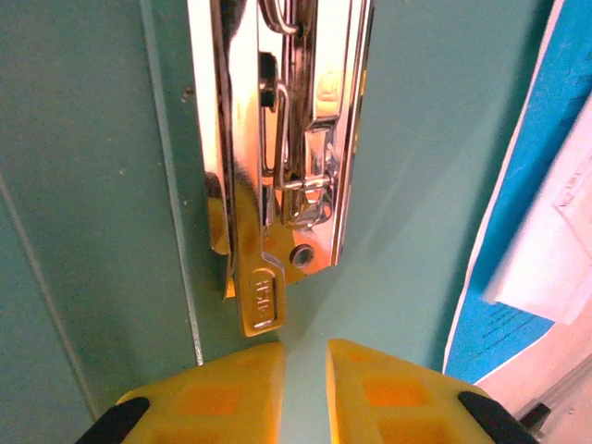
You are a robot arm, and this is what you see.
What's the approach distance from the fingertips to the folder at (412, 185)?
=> I'd say 1.8 cm.
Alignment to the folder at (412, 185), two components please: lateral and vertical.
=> 2.8 cm right and 4.0 cm up, roughly.
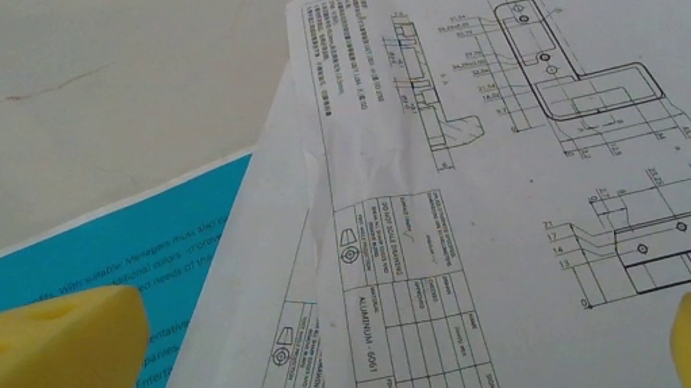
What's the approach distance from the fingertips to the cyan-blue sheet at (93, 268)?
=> I'd say 7.3 cm.
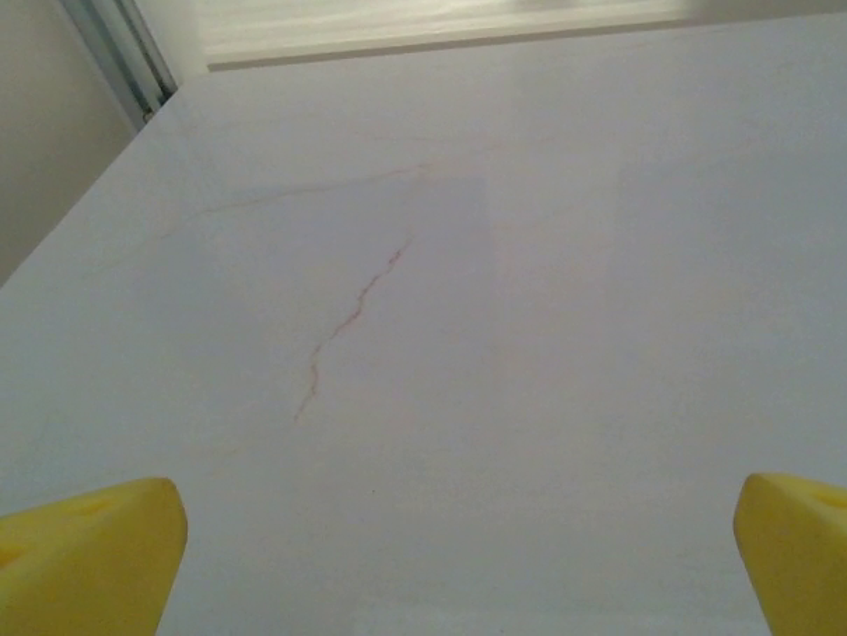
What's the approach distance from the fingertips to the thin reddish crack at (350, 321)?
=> I'd say 13.4 cm.
